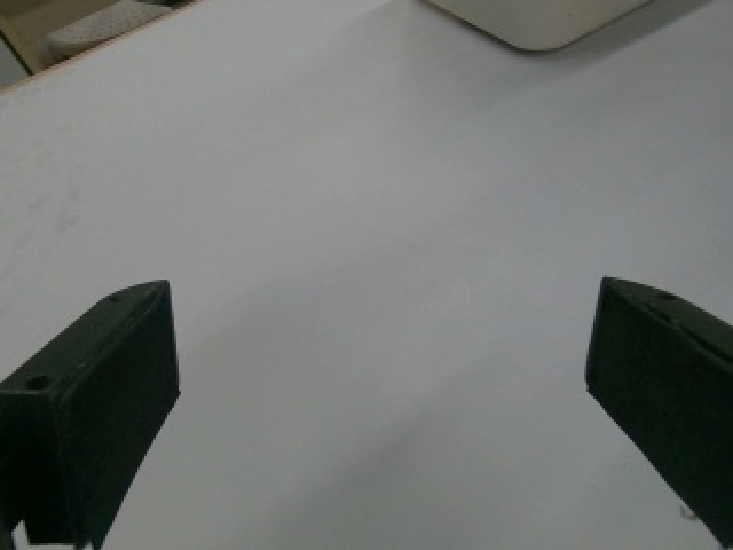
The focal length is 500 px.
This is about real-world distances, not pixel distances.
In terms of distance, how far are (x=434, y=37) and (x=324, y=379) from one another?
0.22 m

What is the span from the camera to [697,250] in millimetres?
181

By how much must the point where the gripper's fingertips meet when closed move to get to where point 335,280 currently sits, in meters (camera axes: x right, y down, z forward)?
(-0.014, -0.005, 0.082)

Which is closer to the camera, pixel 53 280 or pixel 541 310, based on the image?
pixel 541 310

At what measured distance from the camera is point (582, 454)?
14.5cm

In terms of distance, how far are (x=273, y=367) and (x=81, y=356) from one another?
11.2cm

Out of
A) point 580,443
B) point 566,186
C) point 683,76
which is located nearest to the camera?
point 580,443

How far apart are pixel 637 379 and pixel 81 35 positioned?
189.3 centimetres

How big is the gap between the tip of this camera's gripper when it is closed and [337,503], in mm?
68

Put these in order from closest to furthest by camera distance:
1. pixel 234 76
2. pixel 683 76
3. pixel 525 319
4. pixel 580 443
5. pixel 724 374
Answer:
pixel 724 374 < pixel 580 443 < pixel 525 319 < pixel 683 76 < pixel 234 76

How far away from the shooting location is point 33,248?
0.770 feet

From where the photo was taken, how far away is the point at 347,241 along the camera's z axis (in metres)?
0.21

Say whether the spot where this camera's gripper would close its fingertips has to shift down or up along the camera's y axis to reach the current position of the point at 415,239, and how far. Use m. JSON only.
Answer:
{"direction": "up", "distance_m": 0.022}

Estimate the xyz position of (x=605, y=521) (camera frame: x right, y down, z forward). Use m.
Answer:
(0.063, 0.065, 0.135)

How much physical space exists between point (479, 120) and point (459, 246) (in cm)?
7.8

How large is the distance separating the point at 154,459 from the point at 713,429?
15.4 centimetres

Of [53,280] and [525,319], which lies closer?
[525,319]

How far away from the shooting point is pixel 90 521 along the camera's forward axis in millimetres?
65

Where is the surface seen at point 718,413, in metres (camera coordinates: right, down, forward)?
(0.048, 0.019, 0.071)

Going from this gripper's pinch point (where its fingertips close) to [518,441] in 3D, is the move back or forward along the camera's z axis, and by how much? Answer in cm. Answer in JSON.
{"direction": "forward", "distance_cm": 3.6}

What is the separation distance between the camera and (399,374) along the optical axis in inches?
6.60

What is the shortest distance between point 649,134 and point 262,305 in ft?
0.58

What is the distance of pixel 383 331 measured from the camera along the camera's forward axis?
17.9cm

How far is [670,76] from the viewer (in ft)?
0.78

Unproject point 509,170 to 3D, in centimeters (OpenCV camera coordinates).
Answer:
(6.1, -4.5, 21.8)

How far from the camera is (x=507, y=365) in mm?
165

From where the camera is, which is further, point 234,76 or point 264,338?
point 234,76
